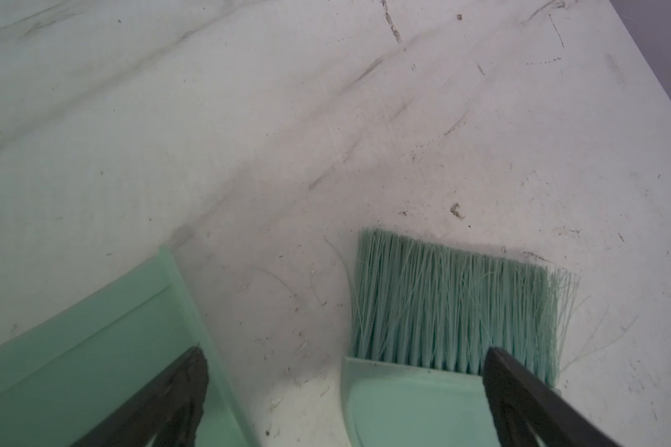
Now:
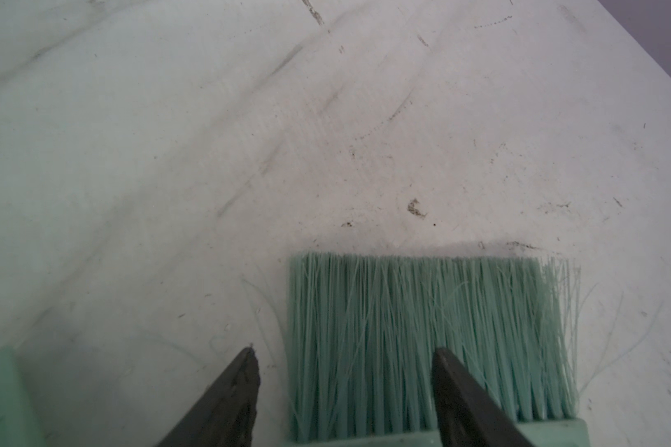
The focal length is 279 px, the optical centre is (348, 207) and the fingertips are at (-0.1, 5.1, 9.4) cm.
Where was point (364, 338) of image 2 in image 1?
[410, 299]
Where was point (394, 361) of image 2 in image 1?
[429, 319]
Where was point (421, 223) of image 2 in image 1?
[459, 223]
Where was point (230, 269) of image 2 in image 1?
[316, 230]
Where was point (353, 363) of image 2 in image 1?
[401, 314]
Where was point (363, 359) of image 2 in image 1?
[408, 313]
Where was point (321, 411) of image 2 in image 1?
[375, 341]
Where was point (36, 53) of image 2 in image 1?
[183, 34]
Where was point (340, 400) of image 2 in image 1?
[389, 337]
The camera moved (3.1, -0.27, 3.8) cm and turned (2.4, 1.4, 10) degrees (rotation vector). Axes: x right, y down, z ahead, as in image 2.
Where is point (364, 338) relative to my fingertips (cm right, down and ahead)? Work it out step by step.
Same point in image 1: (410, 299)
Lens distortion: small
With the camera's turn undone = (410, 299) rotated by (-2.4, -1.4, -10) degrees = (420, 300)
Disparity in x = 420 - 364 = 56 px
Pixels from centre = 420 - 348 = 72 px
Depth = (focal length * move right - pixels from centre * move ahead) / disparity = (279 * 3.1 - 72 * 3.8) / 56 = (864.9 - 273.6) / 56 = 591.3 / 56 = 10.6 cm
Right of the camera ≈ 0.6 cm
Down from the camera ≈ 4.7 cm
Offset = (right, down, depth) - fingertips = (0.6, 4.7, 10.6) - (-0.1, 5.1, 9.4) = (0.7, -0.4, 1.2) cm
Is that point where the fingertips would close? maybe
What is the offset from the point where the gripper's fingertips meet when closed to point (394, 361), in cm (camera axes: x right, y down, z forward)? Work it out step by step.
Same point in image 1: (429, 319)
Lens distortion: small
With the camera's turn undone = (429, 319) rotated by (-2.4, -1.4, -10) degrees = (442, 316)
Disparity in x = 442 - 394 = 48 px
Pixels from centre = 442 - 348 = 94 px
Depth = (focal length * move right - pixels from centre * move ahead) / disparity = (279 * 3.1 - 94 * 3.8) / 48 = (864.9 - 357.2) / 48 = 507.7 / 48 = 10.6 cm
Right of the camera ≈ 1.8 cm
Down from the camera ≈ 5.5 cm
Offset = (right, down, depth) - fingertips = (1.8, 5.5, 10.6) - (-0.1, 5.1, 9.4) = (1.9, 0.4, 1.2) cm
Is that point where the fingertips would close? maybe
